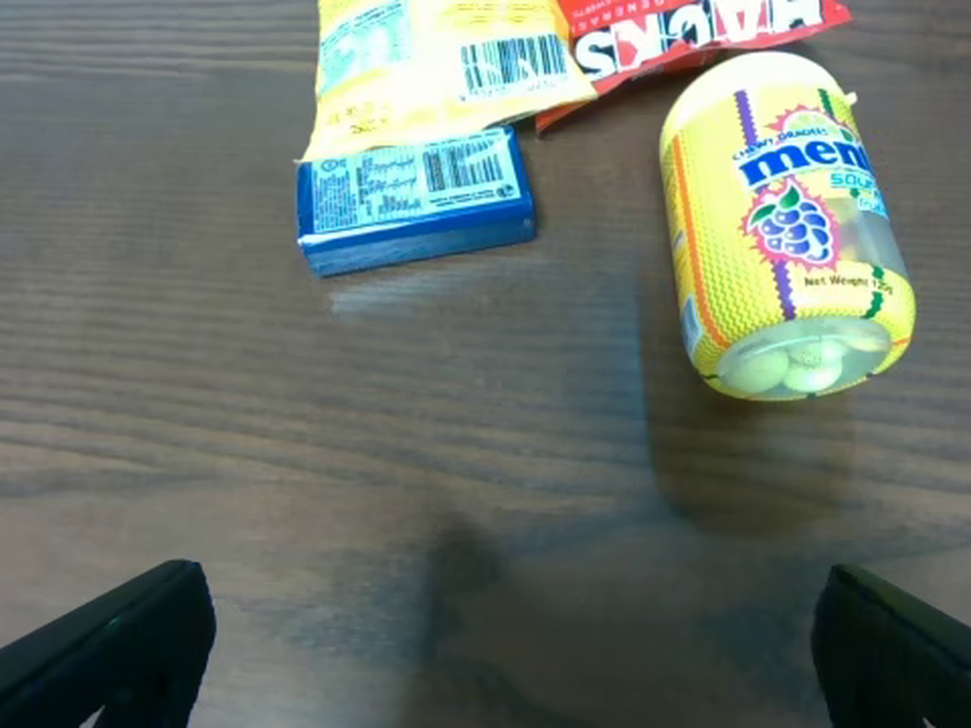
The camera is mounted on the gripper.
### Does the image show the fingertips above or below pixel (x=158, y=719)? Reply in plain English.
In the image, the fingertips are above pixel (x=158, y=719).

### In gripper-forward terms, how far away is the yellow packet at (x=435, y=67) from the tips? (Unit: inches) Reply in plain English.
The approach depth from the fingertips to the yellow packet at (x=435, y=67) is about 7.4 inches.

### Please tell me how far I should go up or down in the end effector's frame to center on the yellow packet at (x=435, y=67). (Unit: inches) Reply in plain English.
In the gripper frame, the vertical correction needed to align with the yellow packet at (x=435, y=67) is 2.5 inches up.

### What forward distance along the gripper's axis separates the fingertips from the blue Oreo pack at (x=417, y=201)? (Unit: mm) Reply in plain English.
Along where the gripper points, the separation between its tips and the blue Oreo pack at (x=417, y=201) is 145 millimetres.

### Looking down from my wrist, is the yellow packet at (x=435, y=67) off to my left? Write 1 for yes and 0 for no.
1

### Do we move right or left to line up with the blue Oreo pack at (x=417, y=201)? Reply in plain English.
With the gripper as reference, the blue Oreo pack at (x=417, y=201) sits to the left.

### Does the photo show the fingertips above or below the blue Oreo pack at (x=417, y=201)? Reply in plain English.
The fingertips appear below the blue Oreo pack at (x=417, y=201) in the photo.

